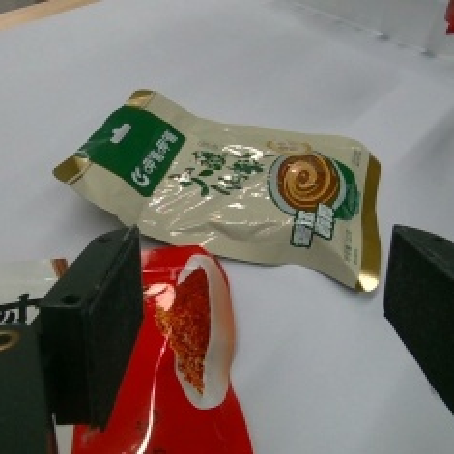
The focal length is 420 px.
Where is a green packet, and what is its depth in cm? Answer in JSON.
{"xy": [257, 194], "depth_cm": 23.5}
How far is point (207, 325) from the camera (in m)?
0.18
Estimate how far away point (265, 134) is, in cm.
29.6
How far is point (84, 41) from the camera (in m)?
0.39
